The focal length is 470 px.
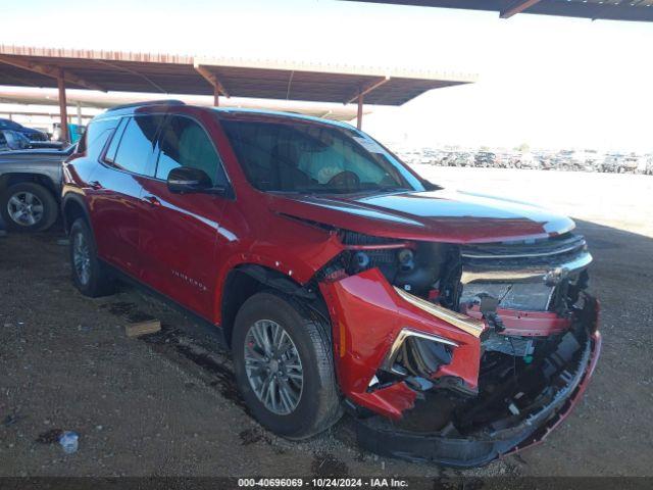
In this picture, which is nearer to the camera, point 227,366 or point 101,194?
point 227,366

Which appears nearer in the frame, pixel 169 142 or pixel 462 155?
pixel 169 142

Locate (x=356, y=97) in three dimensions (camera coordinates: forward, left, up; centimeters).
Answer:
(1805, -114, 560)

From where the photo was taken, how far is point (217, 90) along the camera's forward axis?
16.9m

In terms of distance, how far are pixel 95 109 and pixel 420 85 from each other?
143ft

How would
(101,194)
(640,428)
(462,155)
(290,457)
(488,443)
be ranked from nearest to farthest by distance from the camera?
(488,443)
(290,457)
(640,428)
(101,194)
(462,155)

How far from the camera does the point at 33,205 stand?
24.9 ft

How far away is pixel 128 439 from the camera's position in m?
2.71

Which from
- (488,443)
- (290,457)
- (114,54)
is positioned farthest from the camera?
(114,54)

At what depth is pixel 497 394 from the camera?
2523mm

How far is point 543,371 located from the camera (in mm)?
2660

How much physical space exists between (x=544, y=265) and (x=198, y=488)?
6.89 feet

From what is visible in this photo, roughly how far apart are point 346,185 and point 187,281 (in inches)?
52.3

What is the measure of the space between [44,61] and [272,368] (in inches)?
593

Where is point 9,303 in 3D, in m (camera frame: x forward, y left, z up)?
(4.68, 3.12, -0.58)

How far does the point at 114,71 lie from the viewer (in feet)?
51.4

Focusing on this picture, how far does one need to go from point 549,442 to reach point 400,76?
40.6 feet

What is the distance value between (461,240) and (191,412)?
1.98m

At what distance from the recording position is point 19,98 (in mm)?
35062

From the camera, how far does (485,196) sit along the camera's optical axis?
11.3 ft

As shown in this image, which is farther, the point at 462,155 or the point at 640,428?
the point at 462,155

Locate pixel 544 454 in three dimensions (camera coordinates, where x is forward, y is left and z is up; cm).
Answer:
(276, -127, -122)

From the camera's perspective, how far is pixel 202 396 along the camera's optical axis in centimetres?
317
